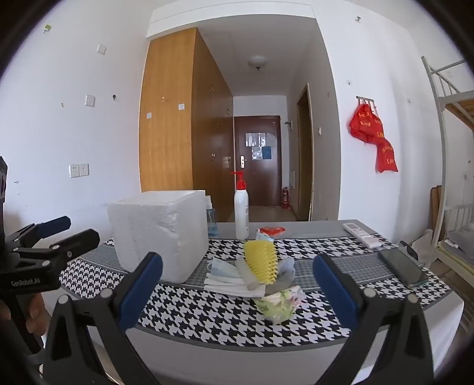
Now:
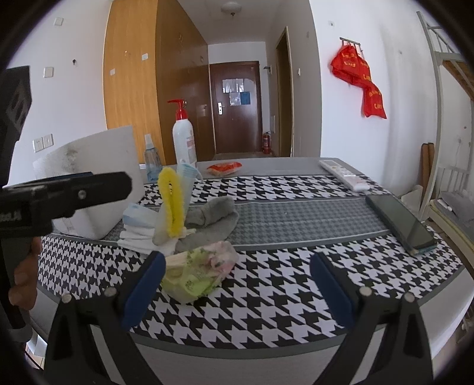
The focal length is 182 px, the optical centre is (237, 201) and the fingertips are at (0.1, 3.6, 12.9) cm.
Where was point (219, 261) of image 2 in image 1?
[296, 297]
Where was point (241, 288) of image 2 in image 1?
[308, 313]
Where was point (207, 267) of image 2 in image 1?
[290, 301]
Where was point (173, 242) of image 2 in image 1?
[262, 288]
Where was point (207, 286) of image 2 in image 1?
[290, 313]
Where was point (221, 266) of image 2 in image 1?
[297, 300]
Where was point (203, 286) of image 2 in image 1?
[288, 312]
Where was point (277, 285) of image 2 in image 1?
[327, 310]
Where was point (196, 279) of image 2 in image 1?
[285, 308]
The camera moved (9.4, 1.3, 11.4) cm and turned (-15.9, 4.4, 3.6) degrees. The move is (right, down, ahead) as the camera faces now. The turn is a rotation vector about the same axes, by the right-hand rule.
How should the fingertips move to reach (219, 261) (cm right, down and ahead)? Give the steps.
Match in image 1: (296, 297)
Lens distortion: too large to triangulate
Depth by eye ≈ 16.2 cm
Right of the camera ≈ -1.7 cm
Down from the camera ≈ 5.6 cm
Offset = (right, down, depth) - fingertips = (-1.7, 5.6, 16.2) - (0.1, 3.6, 12.9) = (-1.8, 2.0, 3.3) cm
If I closed now, would that point be between the fingertips? no
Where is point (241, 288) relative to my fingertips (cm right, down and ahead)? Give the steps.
Match in image 1: (308, 313)
Lens distortion: too large to triangulate
Depth by eye ≈ 15.9 cm
Right of the camera ≈ 0.4 cm
Down from the camera ≈ 8.3 cm
Offset = (right, down, depth) - fingertips = (0.4, 8.3, 15.9) - (0.1, 3.6, 12.9) = (0.3, 4.7, 3.0) cm
If I closed now, would that point be between the fingertips? no
